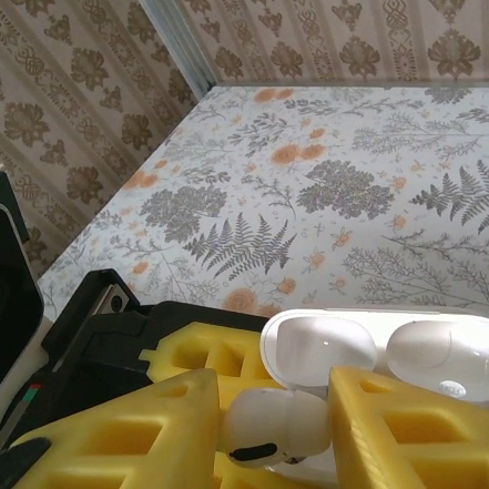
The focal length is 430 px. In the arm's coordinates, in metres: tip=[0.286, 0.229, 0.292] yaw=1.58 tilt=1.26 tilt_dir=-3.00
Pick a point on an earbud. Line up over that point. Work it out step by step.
Earbud: at (273, 427)
Where the gripper would land: (273, 387)
Offset right in the image ≈ 0.002 m
Offset up in the image ≈ -0.010 m
Image right, in the arm's axes = (cos(yaw), sin(yaw)) = (cos(1.58), sin(1.58)) = (-0.009, 1.000)
Image up, in the arm's axes = (-sin(yaw), cos(yaw)) = (-1.000, -0.009)
Move = offset right × image right + offset up × image up = 0.002 × (-0.009, 1.000) + (-0.010) × (-1.000, -0.009) = (0.010, 0.002) m
Target = tip + move = (0.286, 0.229) + (0.010, 0.002) = (0.296, 0.231) m
Length of the move = √(0.010² + 0.002²) = 0.010 m
Lined up to begin with (within 0.02 m)? 0.010 < 0.02, so yes
